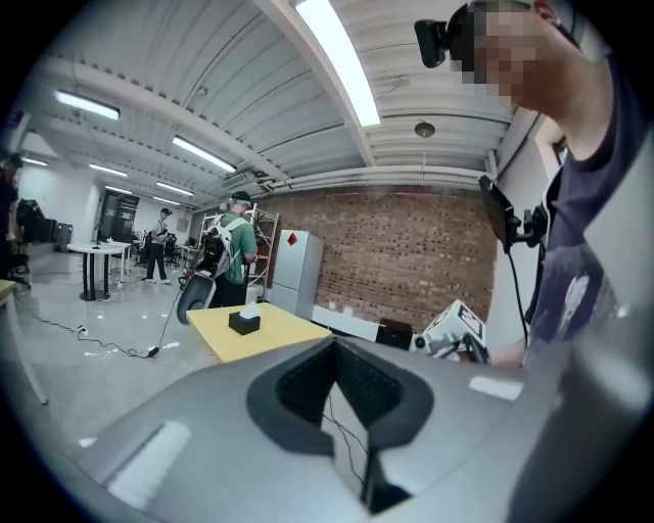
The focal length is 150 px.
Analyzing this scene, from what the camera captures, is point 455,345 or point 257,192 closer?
point 455,345

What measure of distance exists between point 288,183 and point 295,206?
1.687 ft

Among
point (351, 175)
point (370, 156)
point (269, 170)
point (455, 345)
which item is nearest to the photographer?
point (455, 345)

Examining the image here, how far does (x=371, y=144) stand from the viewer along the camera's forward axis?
1.839 metres

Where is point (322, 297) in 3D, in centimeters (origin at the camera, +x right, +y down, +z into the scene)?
(-14.7, 62.1, 255.8)

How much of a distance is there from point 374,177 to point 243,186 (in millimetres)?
2976

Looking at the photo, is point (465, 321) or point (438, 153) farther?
point (438, 153)

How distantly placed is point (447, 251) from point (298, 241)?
2.049 m

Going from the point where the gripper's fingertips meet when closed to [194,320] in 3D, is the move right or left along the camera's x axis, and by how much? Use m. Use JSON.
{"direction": "left", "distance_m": 0.689}

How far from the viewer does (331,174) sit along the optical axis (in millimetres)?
2206

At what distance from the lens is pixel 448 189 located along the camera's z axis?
1815mm

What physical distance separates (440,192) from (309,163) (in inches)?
90.26

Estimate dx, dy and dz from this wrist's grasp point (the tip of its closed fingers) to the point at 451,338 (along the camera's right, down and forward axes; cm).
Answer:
(14.4, 4.5, 4.4)

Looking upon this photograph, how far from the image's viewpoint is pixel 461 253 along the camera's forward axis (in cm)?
169.7

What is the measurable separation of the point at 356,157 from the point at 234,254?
2.312m

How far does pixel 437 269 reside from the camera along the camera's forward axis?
182.8 cm

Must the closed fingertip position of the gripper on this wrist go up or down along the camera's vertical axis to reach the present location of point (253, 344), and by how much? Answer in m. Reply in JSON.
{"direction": "down", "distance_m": 0.308}

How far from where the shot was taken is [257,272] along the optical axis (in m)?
3.272

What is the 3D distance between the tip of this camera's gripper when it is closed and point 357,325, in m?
2.368

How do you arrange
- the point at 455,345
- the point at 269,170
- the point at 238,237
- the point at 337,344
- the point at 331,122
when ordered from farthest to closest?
the point at 269,170
the point at 331,122
the point at 238,237
the point at 455,345
the point at 337,344

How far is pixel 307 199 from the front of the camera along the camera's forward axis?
2.907m

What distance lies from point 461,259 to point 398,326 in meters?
1.223

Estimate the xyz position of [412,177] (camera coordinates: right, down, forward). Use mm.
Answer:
(1110, -1151, 1816)

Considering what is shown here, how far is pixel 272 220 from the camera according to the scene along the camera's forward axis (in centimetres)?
318.7

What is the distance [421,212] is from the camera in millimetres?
1974

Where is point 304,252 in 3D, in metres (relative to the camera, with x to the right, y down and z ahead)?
(-0.372, -0.115, 2.093)

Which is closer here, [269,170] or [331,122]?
[331,122]
